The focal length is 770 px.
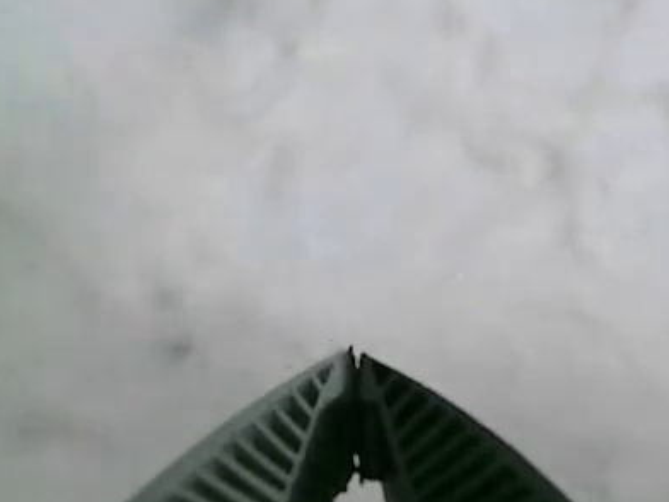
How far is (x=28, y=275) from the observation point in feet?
0.559

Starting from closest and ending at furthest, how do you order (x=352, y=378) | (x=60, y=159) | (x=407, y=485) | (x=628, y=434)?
(x=407, y=485), (x=352, y=378), (x=628, y=434), (x=60, y=159)

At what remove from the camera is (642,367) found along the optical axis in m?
0.145

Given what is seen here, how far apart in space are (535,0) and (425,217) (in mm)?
47

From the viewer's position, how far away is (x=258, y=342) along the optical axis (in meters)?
0.160

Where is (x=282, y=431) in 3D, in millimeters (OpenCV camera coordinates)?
(-7, 25, 108)

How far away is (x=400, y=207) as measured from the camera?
0.506ft

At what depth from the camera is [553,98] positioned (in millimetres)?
148

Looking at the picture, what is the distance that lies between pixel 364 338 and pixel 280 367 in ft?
0.060

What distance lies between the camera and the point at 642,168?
145 mm

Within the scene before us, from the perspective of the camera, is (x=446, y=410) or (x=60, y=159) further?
(x=60, y=159)

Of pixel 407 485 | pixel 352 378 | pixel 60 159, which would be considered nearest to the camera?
pixel 407 485

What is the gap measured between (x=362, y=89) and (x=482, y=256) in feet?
0.135

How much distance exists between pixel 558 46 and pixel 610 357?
0.061 meters

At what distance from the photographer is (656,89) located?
0.144m

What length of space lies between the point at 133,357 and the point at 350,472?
0.213 ft

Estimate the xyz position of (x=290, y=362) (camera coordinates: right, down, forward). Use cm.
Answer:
(-0.9, 2.3, 15.9)

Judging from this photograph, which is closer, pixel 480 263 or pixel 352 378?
pixel 352 378

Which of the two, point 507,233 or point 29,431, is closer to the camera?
point 507,233

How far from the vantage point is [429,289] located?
0.503 ft

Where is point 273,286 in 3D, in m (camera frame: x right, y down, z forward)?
(-0.012, 0.007, 0.160)

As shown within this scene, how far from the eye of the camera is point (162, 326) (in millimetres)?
165

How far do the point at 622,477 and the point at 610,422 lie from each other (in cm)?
1.0
